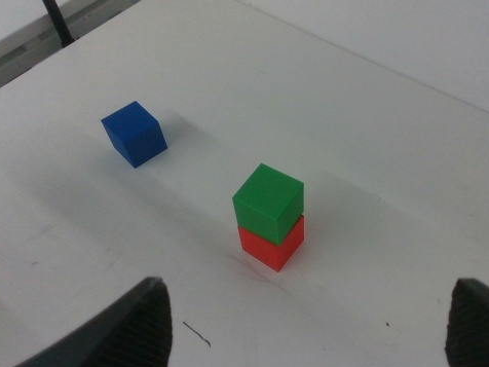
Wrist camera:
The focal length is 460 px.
- Sideways distance, fingertips to the green cube at (269, 204)?
- 2.4 cm to the left.
- Give the depth of the green cube at (269, 204) relative to the camera.
- 43.1 cm.
